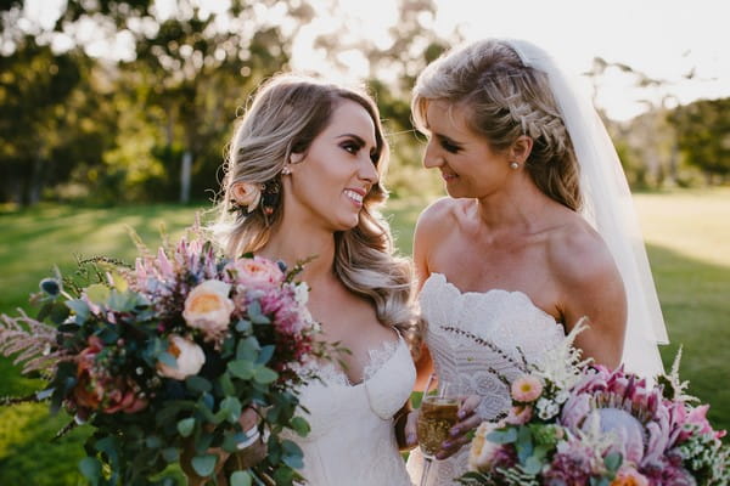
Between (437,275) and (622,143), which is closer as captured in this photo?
(437,275)

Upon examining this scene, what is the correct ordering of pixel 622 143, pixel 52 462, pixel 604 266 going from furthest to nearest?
pixel 622 143, pixel 52 462, pixel 604 266

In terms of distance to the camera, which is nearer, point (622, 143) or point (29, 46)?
point (29, 46)

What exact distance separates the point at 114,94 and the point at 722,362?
46.9 metres

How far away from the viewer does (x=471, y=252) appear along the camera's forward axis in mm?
3980

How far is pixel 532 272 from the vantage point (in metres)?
3.62

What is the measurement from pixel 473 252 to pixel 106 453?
225 cm

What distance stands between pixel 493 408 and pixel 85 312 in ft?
7.02

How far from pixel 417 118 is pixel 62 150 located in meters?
51.7

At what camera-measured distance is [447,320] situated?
3.75 meters

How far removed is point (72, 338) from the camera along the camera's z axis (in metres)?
2.15

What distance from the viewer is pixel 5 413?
7543mm

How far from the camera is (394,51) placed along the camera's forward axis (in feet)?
145

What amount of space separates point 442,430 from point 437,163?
139 centimetres

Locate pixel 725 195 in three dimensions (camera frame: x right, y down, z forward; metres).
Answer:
(22.91, -3.05, 46.62)

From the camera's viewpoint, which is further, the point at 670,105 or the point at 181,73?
the point at 181,73

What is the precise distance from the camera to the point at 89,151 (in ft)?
167

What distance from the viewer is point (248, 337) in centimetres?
214

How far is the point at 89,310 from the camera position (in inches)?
86.1

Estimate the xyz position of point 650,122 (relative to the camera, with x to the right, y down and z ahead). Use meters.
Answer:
(28.30, -12.01, 72.81)

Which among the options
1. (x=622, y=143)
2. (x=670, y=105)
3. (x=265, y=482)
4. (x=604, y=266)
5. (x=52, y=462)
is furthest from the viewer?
(x=622, y=143)

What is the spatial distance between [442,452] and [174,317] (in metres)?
1.21

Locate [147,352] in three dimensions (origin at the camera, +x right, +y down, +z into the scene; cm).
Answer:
(-61, 31, 206)
